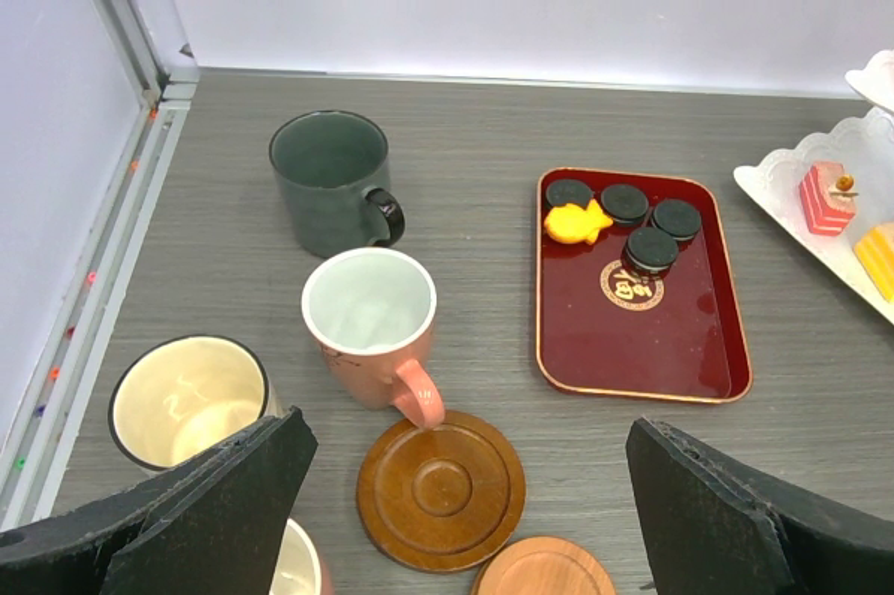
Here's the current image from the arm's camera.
Question: Along the approach direction, how far is the dark green mug at 331,153 past the fingertips?
Answer: ~36.5 cm

Question: Would you say the cream mug at 195,389 is less than 65 cm from the gripper's fingertips?
Answer: yes

Question: How much further along its pointing direction must the tool tip go to reach the level of the dark red tray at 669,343?
Answer: ~23.3 cm

Question: How far laterally do the gripper fingers have to travel to be aligned with the pink mug at 370,295?
Answer: 7.0 cm left

Question: The dark red tray right of the gripper?
Answer: yes

Question: Left or right of the claw is the dark green mug at 331,153?
Answer: left

Question: fingertips to the pink mug at 370,295, forward component along the gripper's pointing direction only?
Answer: ~21.2 cm

